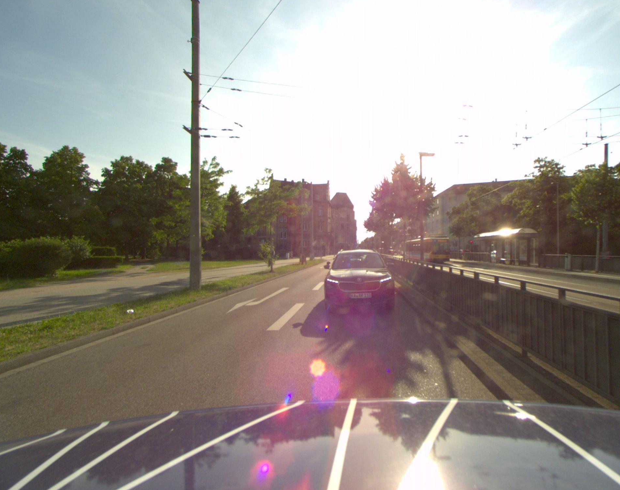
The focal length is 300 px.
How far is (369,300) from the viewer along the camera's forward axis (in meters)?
6.48

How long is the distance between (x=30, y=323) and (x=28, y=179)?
1232 inches

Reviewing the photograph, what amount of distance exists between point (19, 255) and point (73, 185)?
1928 centimetres

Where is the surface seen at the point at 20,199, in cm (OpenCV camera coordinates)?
(-2537, -402, 3124)

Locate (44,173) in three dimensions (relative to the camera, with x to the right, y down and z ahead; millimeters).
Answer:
(-25425, -6942, 33830)

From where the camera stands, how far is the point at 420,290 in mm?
8966

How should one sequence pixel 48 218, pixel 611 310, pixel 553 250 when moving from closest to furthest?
1. pixel 611 310
2. pixel 553 250
3. pixel 48 218

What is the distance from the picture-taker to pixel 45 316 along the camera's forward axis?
340 inches

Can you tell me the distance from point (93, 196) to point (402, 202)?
1299 inches

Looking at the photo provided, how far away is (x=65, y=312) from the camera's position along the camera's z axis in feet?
29.7

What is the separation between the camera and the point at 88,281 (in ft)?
56.1

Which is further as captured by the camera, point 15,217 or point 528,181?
point 15,217

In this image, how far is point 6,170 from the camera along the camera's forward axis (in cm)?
3027

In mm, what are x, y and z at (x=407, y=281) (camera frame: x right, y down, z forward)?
(4021, 1463, 11468)

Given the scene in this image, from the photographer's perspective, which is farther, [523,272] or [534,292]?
[523,272]

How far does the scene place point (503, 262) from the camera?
2497 cm

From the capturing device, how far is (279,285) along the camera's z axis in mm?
15173

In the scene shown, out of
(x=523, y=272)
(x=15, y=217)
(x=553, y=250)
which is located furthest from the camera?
(x=15, y=217)

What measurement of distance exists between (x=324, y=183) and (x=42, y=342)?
70018 mm

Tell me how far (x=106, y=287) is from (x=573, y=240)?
124 ft

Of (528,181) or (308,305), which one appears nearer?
(308,305)

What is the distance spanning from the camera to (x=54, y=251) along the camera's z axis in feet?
60.3

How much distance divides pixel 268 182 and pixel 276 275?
249 inches
